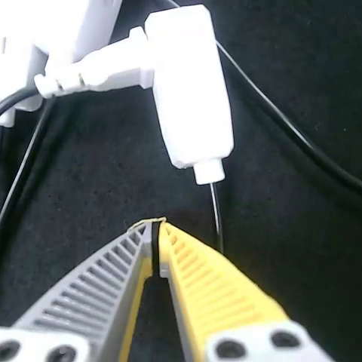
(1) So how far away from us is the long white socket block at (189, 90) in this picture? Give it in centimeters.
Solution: Roughly 11.1 centimeters.
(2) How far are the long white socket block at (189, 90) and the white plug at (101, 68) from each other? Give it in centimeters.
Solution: Roughly 2.9 centimeters.
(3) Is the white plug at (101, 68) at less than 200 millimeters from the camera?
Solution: Yes.
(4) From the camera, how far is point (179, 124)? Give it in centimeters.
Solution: Roughly 11.0 centimeters.
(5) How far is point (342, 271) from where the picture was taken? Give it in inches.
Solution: Roughly 5.3 inches.
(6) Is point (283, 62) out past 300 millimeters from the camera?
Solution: No.
